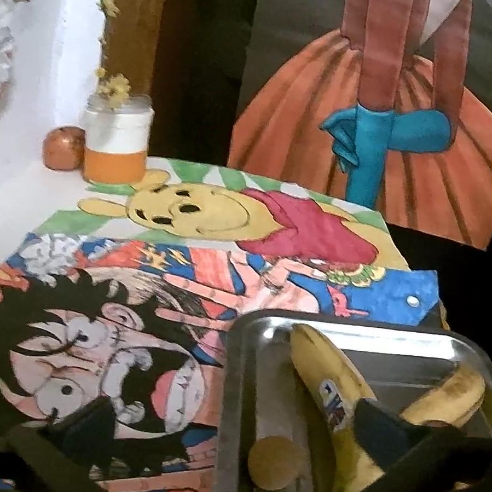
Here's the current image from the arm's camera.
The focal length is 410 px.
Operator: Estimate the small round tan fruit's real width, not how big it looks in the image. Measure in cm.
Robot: ~3 centimetres
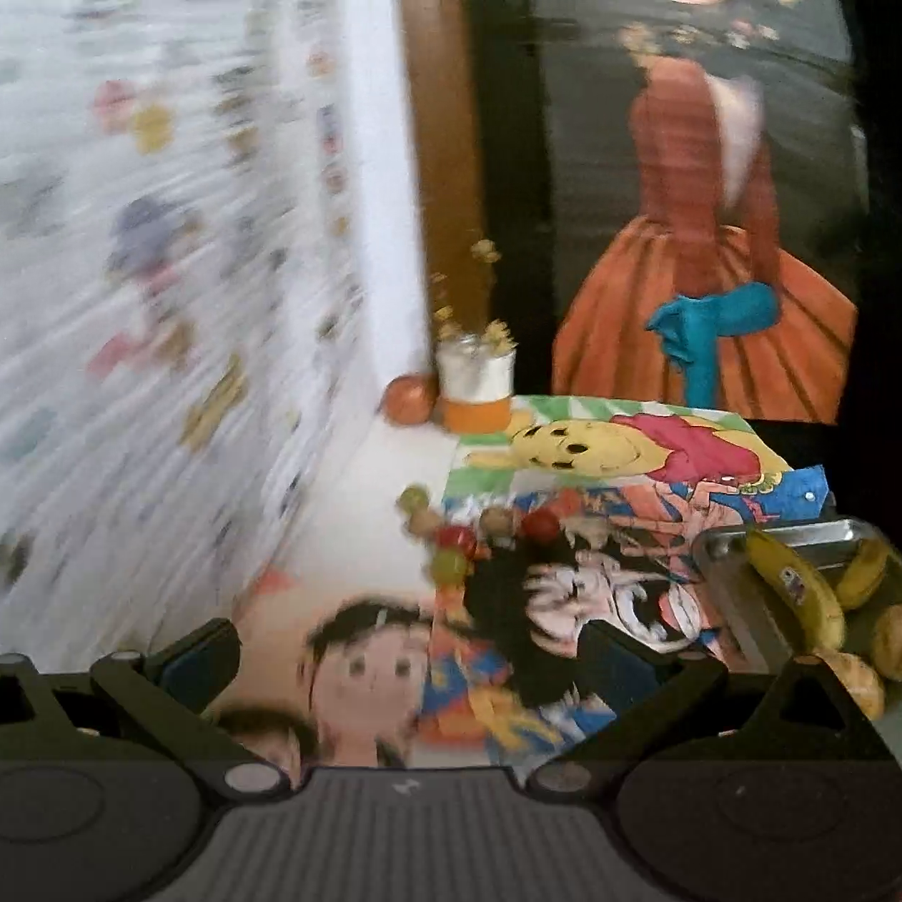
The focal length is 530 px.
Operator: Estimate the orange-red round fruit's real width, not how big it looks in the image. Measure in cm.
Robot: ~6 centimetres
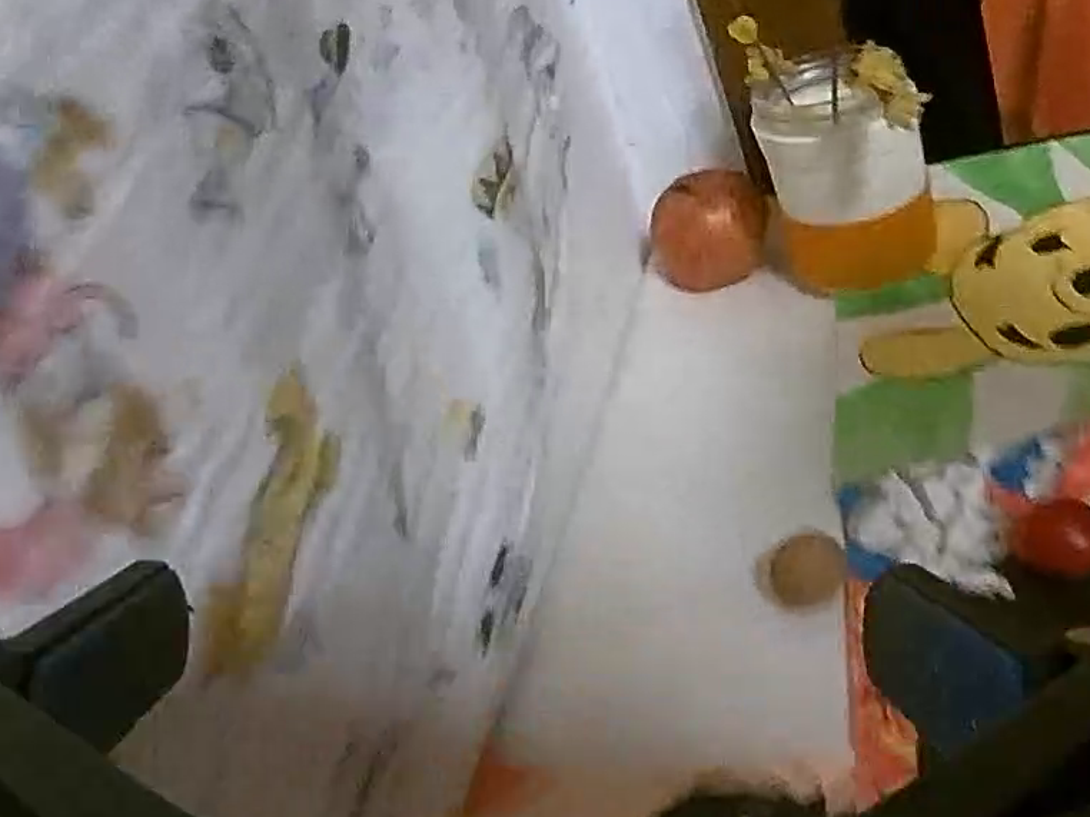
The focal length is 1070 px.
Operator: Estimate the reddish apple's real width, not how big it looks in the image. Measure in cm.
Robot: ~6 centimetres
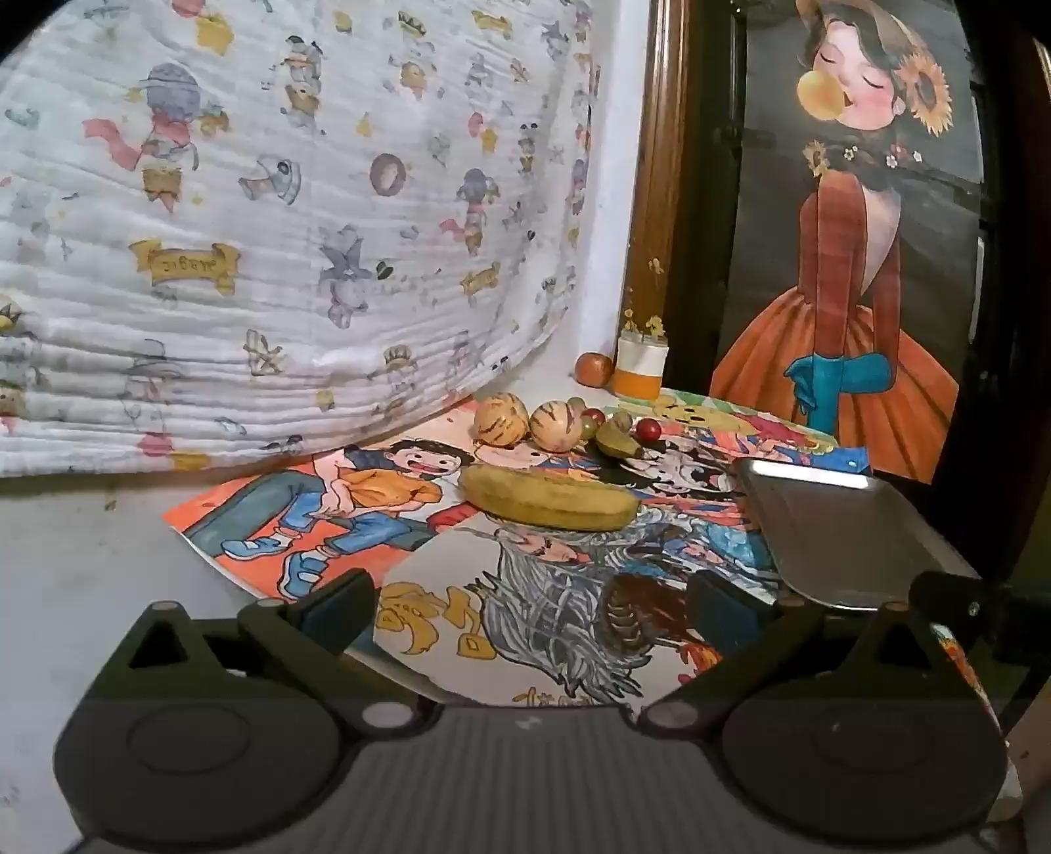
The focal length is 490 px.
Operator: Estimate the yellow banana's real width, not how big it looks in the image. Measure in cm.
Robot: ~4 centimetres
